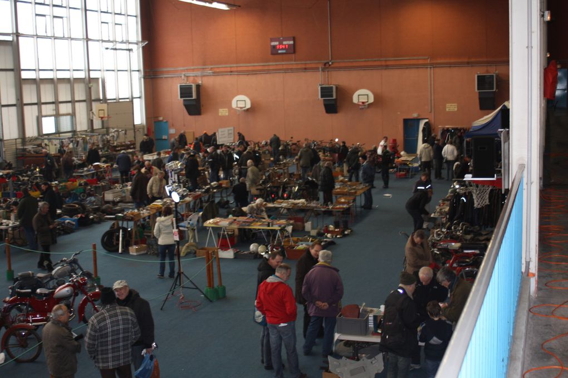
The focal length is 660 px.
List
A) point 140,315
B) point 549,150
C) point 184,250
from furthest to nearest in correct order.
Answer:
point 549,150 > point 184,250 > point 140,315

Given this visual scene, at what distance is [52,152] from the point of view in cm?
2491

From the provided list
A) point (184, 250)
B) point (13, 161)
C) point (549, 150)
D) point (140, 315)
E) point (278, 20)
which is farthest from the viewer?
point (278, 20)

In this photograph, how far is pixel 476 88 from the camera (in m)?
24.6

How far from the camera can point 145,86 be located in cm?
3055

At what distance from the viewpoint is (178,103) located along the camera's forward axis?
30.5 metres

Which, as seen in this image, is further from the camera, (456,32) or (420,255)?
(456,32)

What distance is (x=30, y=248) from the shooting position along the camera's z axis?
13.1m

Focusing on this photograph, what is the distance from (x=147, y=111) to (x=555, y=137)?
19.3 m

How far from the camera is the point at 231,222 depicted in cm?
1249

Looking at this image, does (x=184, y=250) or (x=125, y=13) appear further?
(x=125, y=13)

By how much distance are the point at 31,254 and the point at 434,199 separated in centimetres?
975

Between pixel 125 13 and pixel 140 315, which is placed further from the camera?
pixel 125 13

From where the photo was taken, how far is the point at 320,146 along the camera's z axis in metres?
26.8

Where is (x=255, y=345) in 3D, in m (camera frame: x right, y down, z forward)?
(-0.34, 1.88, 7.94)

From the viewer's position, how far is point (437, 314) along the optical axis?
6.10 metres

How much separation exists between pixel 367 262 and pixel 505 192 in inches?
127

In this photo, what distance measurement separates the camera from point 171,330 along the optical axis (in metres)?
8.56

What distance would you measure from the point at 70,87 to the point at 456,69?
49.7 feet

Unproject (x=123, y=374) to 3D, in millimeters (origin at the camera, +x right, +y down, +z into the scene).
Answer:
(-1525, 1766, 6309)

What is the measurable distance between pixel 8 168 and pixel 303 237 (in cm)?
1277

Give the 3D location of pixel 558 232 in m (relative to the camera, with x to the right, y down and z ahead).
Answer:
(3.06, 0.49, 7.37)

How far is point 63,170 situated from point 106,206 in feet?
18.4
